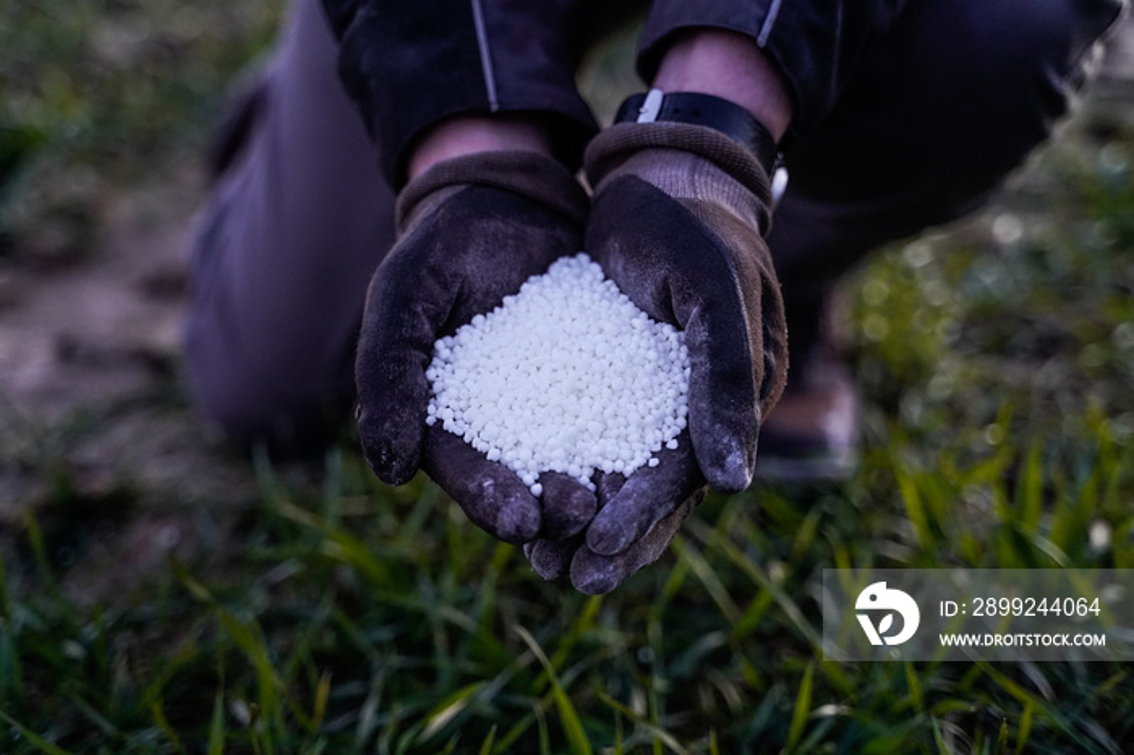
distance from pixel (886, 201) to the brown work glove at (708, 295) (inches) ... 10.0
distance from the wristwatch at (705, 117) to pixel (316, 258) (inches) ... 13.7
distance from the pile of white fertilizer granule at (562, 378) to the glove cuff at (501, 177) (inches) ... 4.0
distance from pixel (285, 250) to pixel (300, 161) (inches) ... 2.4
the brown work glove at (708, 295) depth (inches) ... 22.6
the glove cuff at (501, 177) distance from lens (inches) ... 25.0
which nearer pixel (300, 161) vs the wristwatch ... wristwatch
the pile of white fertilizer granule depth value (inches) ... 23.9
